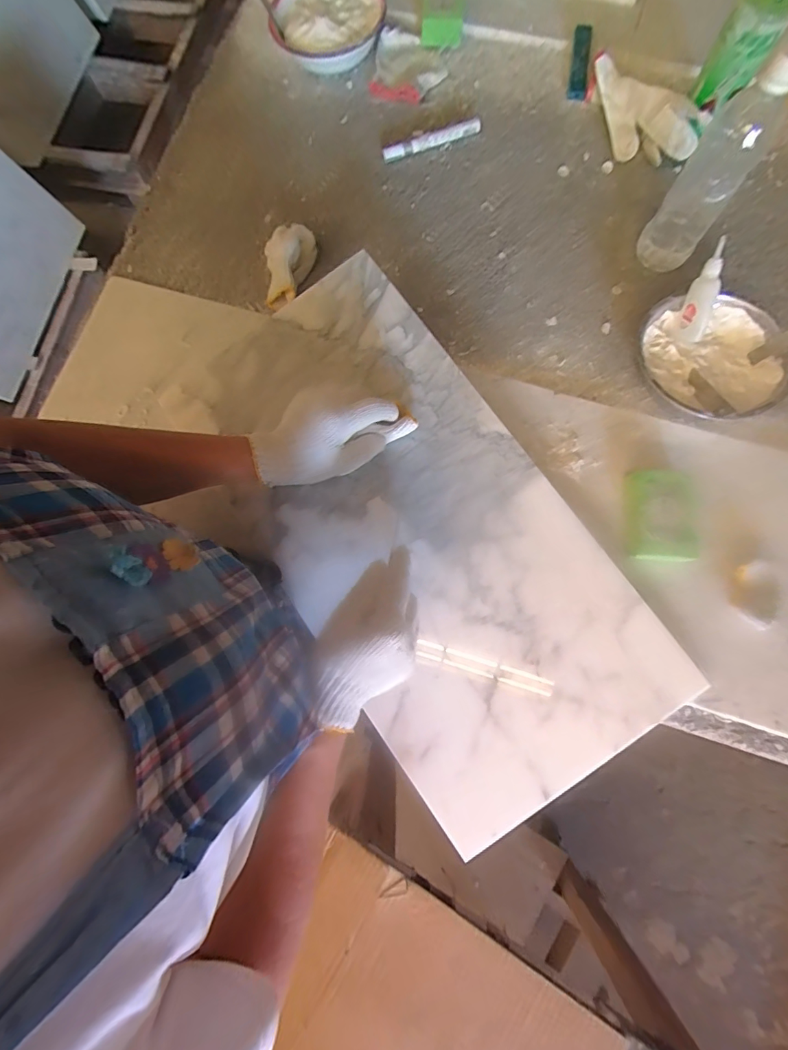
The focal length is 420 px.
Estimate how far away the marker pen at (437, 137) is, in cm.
59.6
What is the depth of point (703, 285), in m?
0.455
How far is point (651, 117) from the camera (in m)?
0.532
